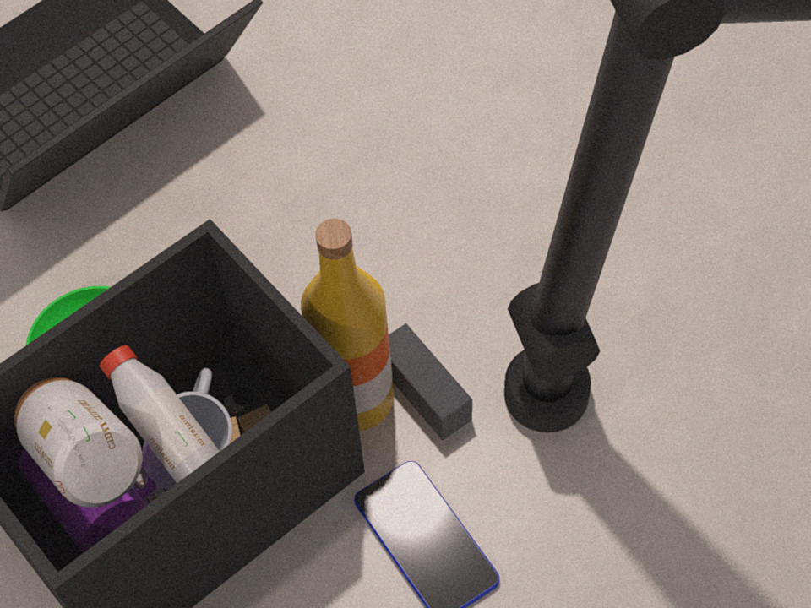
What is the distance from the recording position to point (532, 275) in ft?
5.146

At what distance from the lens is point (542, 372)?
1.368 metres

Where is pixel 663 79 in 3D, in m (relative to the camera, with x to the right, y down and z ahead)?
(0.182, -0.158, 1.062)

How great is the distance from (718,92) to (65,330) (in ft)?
2.594

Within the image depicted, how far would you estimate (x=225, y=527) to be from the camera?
132.5cm

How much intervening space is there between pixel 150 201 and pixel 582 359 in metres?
0.534

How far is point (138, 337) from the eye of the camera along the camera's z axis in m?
1.389

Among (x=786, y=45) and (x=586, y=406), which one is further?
(x=786, y=45)

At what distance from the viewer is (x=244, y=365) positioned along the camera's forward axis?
1.523 meters

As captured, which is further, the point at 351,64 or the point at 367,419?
the point at 351,64

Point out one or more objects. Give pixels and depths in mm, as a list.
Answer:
- jar (78, 442): 1211 mm

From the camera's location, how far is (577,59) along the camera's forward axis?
5.612 feet

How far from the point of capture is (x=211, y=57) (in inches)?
64.83

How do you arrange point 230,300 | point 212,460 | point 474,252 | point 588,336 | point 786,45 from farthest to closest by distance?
point 786,45 → point 474,252 → point 230,300 → point 588,336 → point 212,460

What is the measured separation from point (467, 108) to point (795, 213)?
0.375 m

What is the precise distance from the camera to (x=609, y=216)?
1192 mm

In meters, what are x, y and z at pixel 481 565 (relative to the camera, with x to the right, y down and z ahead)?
(0.071, 0.243, 1.403)

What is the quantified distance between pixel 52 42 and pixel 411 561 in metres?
0.755
